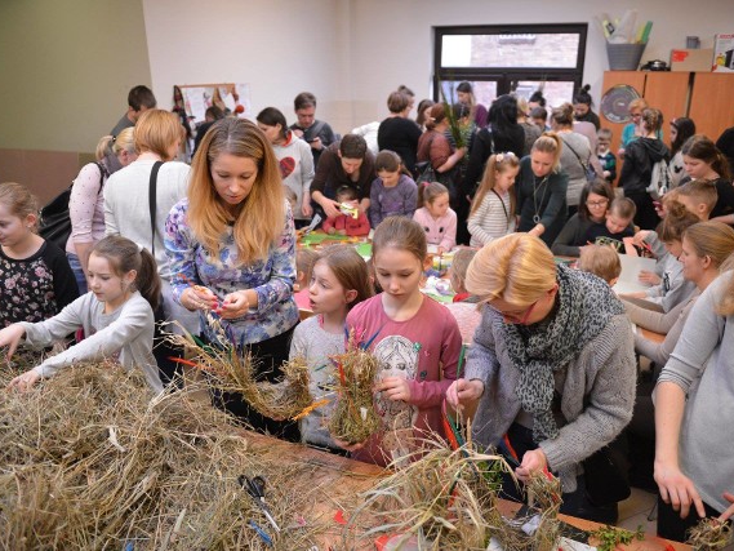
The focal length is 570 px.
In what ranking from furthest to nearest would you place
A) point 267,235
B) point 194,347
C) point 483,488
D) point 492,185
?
point 492,185
point 267,235
point 194,347
point 483,488

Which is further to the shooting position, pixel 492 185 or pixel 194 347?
pixel 492 185

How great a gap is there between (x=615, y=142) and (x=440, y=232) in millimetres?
5565

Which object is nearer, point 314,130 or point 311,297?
point 311,297

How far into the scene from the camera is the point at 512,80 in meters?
8.95

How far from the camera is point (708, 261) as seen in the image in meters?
2.31

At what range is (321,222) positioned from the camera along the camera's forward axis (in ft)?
15.1

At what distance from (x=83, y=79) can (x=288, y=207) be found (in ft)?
15.1

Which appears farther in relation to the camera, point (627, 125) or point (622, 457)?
point (627, 125)

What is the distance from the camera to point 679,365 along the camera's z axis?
61.1 inches

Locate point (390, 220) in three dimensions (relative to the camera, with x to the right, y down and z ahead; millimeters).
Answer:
(81, -193, 1999)

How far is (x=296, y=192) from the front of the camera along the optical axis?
473 cm

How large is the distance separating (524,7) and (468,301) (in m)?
7.20

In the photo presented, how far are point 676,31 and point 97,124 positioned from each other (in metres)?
7.51

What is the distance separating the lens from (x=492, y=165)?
4.12 m

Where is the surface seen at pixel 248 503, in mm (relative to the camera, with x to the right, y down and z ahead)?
(-251, 483, 1220)

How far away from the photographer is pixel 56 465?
4.14 feet

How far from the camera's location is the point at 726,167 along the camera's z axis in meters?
3.77

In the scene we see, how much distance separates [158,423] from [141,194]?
58.8 inches

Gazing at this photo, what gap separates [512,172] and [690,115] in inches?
209

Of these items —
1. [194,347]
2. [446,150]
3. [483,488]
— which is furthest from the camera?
[446,150]

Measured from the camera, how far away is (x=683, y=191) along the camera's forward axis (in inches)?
133

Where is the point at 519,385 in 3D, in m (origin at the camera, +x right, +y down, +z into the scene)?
(0.42, 0.31, 1.59)
